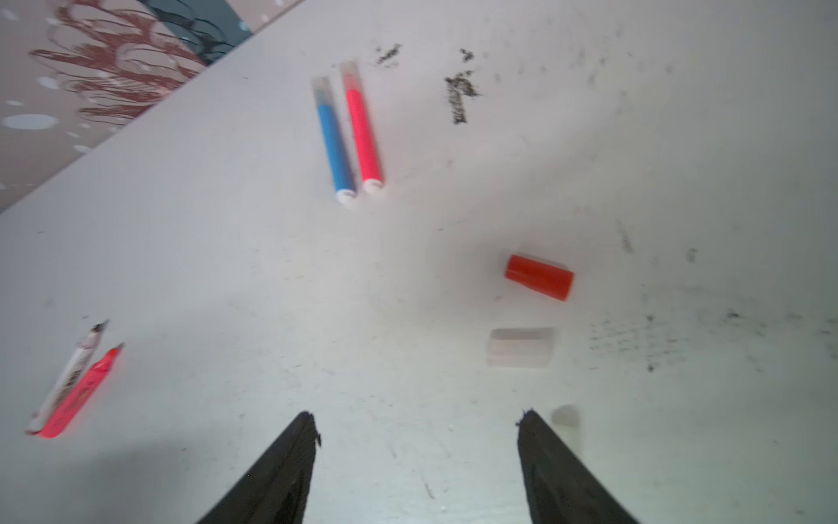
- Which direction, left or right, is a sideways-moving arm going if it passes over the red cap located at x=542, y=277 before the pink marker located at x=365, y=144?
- left
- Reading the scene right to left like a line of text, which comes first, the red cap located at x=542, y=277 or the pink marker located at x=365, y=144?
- the red cap
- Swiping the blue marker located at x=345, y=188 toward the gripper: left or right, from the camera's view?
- right
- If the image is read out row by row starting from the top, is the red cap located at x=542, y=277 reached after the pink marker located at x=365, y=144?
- yes
